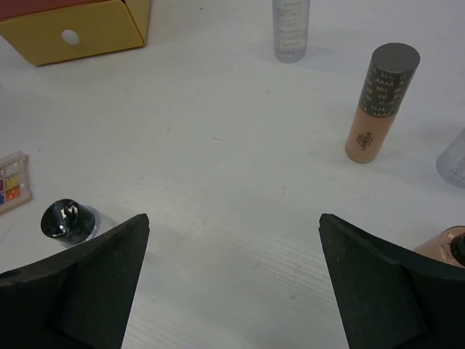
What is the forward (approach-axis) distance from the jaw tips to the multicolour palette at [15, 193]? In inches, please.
Roughly 4.9 in.
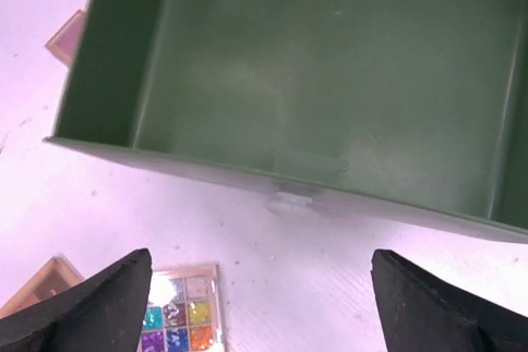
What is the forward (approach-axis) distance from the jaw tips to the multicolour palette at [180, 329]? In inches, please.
Roughly 2.4 in.
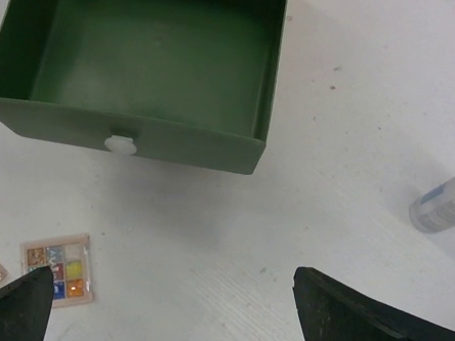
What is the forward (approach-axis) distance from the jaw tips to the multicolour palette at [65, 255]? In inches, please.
Roughly 6.6 in.
